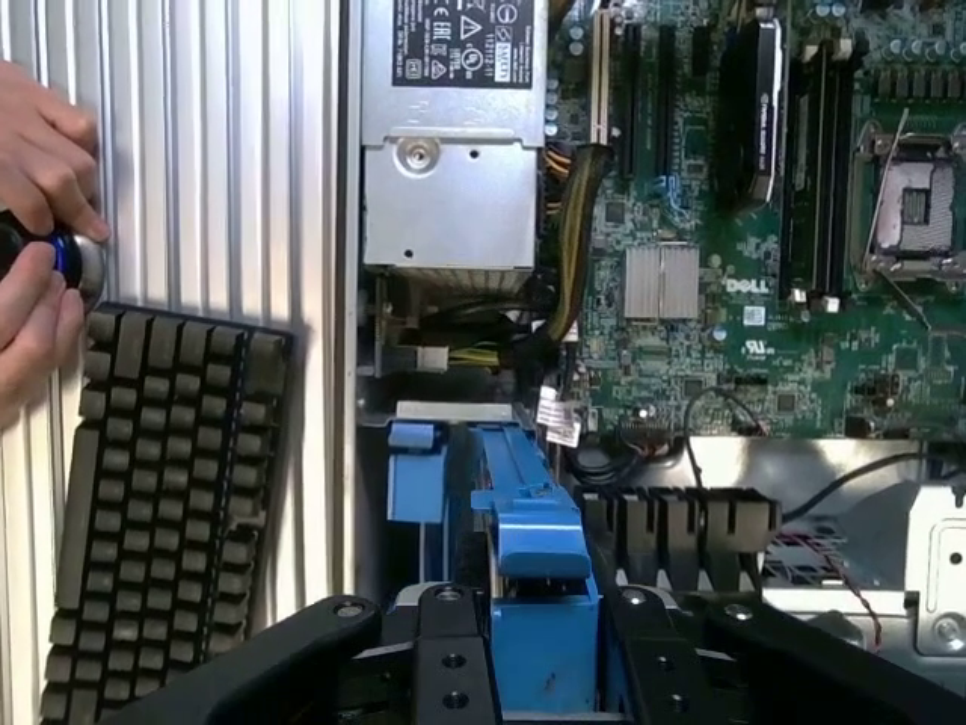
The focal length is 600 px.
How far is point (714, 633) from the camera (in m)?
0.101
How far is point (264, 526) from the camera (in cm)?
37.5
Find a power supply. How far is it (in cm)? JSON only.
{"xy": [452, 168], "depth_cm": 21.5}
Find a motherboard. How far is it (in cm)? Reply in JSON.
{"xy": [755, 346], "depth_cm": 36.6}
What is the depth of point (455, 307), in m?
0.286
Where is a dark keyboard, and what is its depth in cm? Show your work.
Location: (153, 514)
Edge pixels: (66, 512), (262, 538)
Size in the image = sqrt((262 - 66)**2 + (538 - 512)**2) = 198 px
Physical size ~ 12.0 cm
Distance = focal length * physical size / size in the image = 600 * 12.0 / 198 = 36.4 cm
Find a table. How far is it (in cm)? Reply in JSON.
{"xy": [213, 153], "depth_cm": 38.3}
